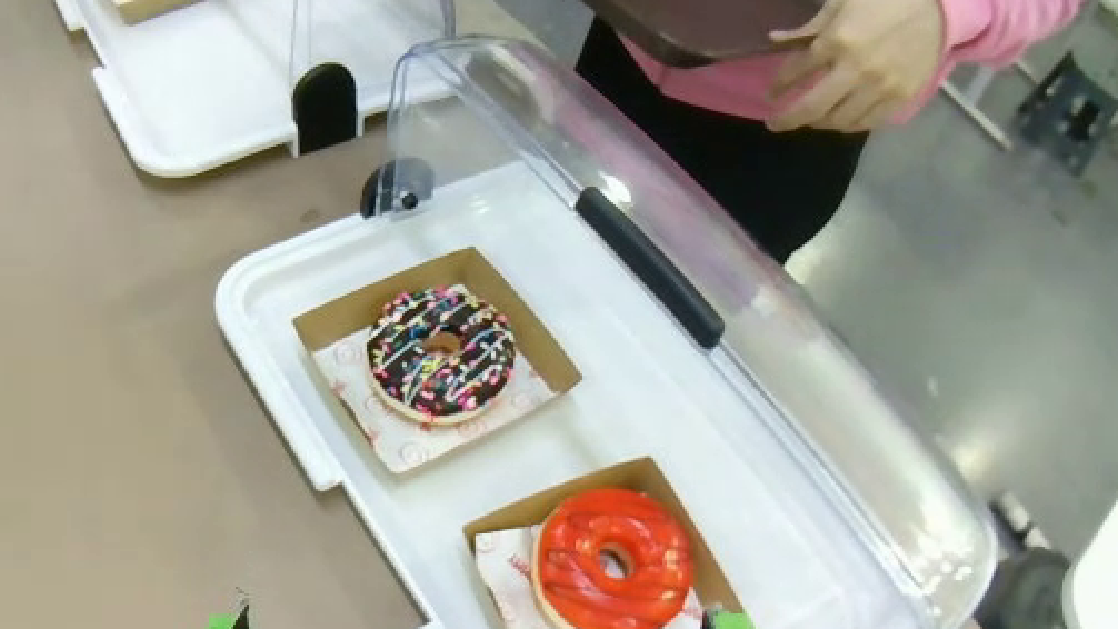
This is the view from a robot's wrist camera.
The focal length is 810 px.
The red donut at column 623, row 603 has a depth from the camera of 43 centimetres.
To fit around the sprinkled donut at column 441, row 345, the fingers should spread 9 centimetres.
